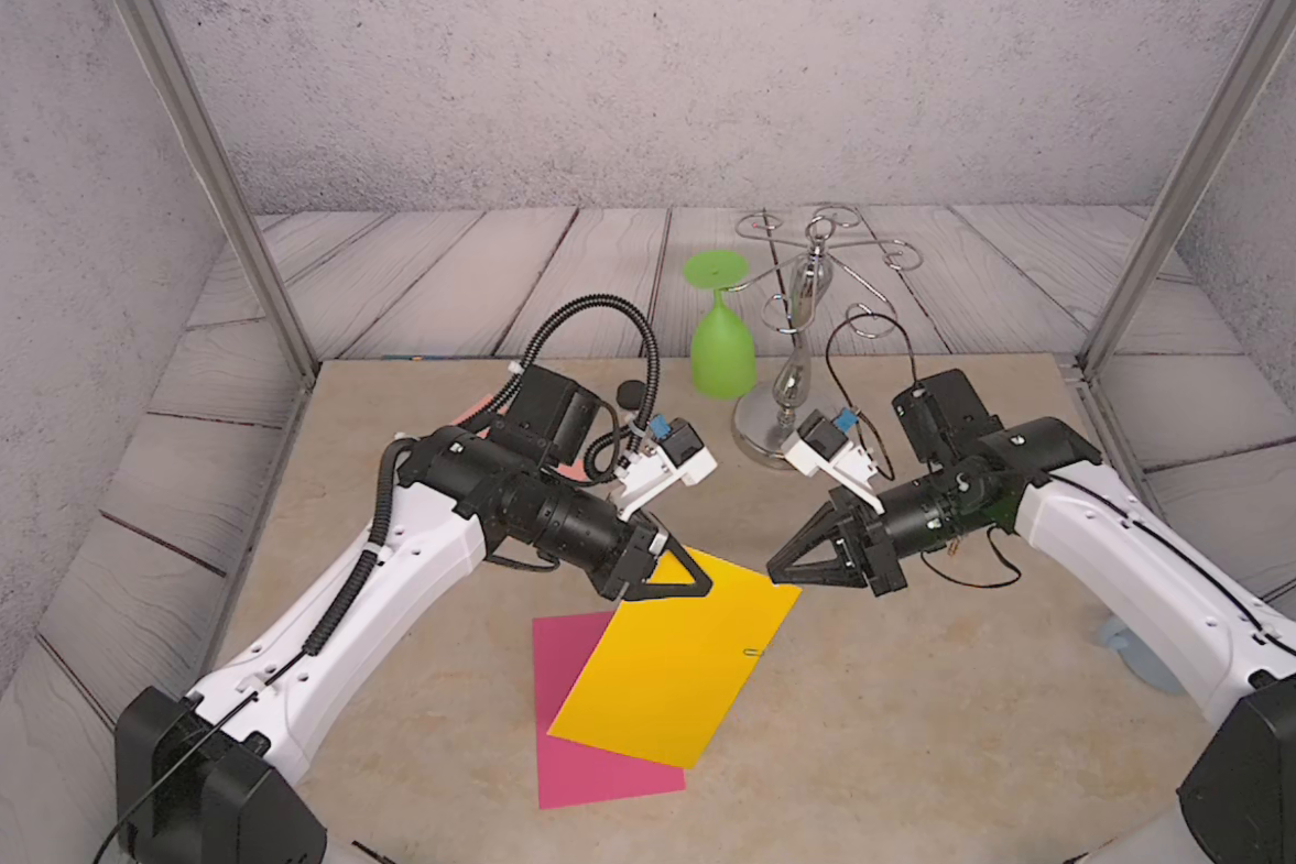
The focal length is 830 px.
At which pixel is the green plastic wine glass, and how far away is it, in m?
(722, 367), 1.016 m
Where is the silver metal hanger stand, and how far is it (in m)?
(832, 240), 0.925 m
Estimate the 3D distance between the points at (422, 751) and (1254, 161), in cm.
112.8
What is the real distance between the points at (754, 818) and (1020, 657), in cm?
35.3
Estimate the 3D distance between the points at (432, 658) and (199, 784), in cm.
53.8
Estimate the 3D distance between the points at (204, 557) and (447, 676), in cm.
34.1
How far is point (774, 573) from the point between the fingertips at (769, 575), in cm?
0.8
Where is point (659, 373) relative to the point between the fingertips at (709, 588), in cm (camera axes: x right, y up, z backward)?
-4.3, 17.6, 4.9
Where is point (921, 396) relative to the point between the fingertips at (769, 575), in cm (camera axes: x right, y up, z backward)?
12.2, 15.1, 2.4
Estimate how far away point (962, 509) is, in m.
0.621
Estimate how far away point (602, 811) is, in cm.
82.8
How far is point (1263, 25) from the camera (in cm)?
88.3
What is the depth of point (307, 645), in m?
0.454
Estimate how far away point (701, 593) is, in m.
0.689
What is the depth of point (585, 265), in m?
1.146
